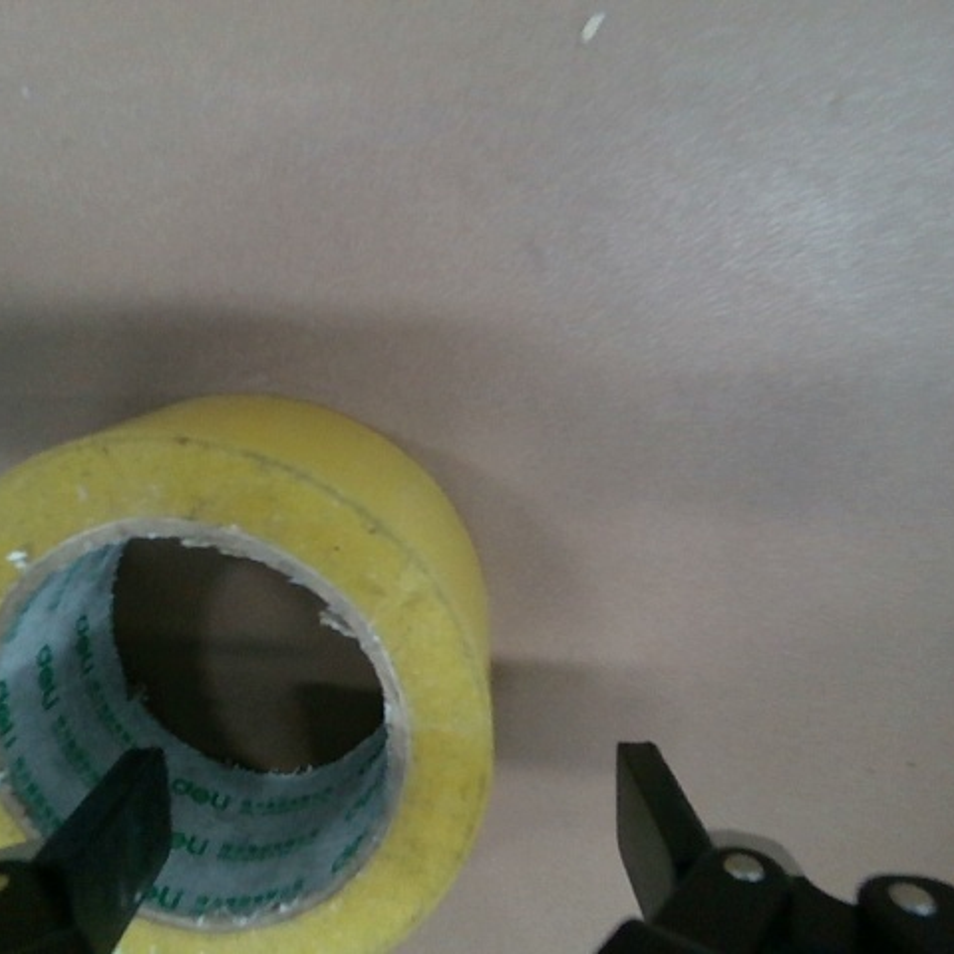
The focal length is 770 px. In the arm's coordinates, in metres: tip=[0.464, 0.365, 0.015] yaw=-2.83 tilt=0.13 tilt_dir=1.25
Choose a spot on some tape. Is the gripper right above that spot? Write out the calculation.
Tape: pixel (330, 855)
Going straight down, the gripper lands at: (393, 760)
Offset right in the image ≈ -0.011 m
Offset up in the image ≈ -0.010 m
Image right, in the arm's axes = (cos(yaw), sin(yaw)) = (cos(-2.83), sin(-2.83)) = (-0.952, -0.307)
Image up, in the arm's axes = (-sin(yaw), cos(yaw)) = (0.307, -0.952)
Move = offset right * image right + offset up * image up = -0.011 * (-0.952, -0.307) + (-0.010) * (0.307, -0.952) = (0.007, 0.013) m
Target = tip + move = (0.464, 0.365) + (0.007, 0.013) = (0.471, 0.378) m
Distance to move = sqrt(0.007^2 + 0.013^2) = 0.015 m
Lined up (within 0.02 m)? 0.015 < 0.02, so yes
